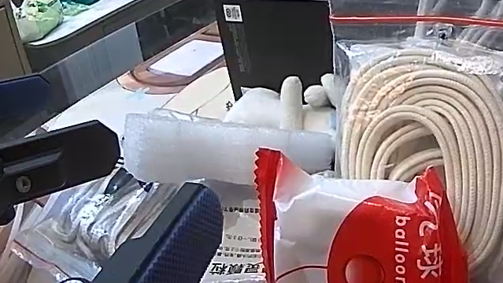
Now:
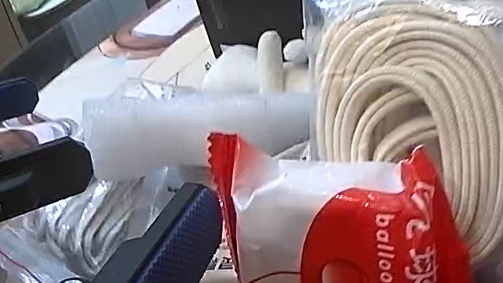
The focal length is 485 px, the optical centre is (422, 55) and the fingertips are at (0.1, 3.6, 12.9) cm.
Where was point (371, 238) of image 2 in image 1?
[390, 236]
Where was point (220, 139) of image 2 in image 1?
[267, 153]
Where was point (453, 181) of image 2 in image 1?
[455, 201]
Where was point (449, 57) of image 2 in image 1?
[455, 100]
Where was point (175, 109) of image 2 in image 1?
[213, 130]
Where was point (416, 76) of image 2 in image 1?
[428, 114]
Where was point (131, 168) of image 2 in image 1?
[171, 175]
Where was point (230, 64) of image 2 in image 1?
[252, 103]
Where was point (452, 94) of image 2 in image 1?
[456, 130]
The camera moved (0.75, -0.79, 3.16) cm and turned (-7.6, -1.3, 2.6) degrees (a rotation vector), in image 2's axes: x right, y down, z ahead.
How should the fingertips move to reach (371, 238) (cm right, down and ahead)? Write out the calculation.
In image 1: (390, 236)
Lens distortion: significant, but it mostly cancels in the depth
Corrected for the turn = (390, 236) rotated by (7.6, 1.3, -2.6) degrees = (409, 167)
Parallax in y = 167 - 238 = -71 px
Pixels from centre = 167 - 55 = 112 px
Depth = (focal length * move down - pixels from centre * move ahead) / parallax = (485 * (-0.79) - 112 * 3.16) / (-71) = (-383.15 - 353.92) / (-71) = -737.07 / (-71) = 10.4 cm
Right of the camera: about -1.2 cm
Down from the camera: about 4.2 cm
Offset = (right, down, depth) - fingertips = (-1.2, 4.2, 10.4) - (0.1, 3.6, 12.9) = (-1.3, 0.6, -2.5) cm
Between the fingers? maybe
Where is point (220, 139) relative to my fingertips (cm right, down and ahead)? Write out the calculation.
In image 1: (267, 153)
Lens distortion: too large to triangulate
Depth by eye: about 11.3 cm
Right of the camera: about -5.1 cm
Down from the camera: about 2.1 cm
Offset = (right, down, depth) - fingertips = (-5.1, 2.1, 11.3) - (0.1, 3.6, 12.9) = (-5.2, -1.5, -1.6) cm
Between the fingers? no
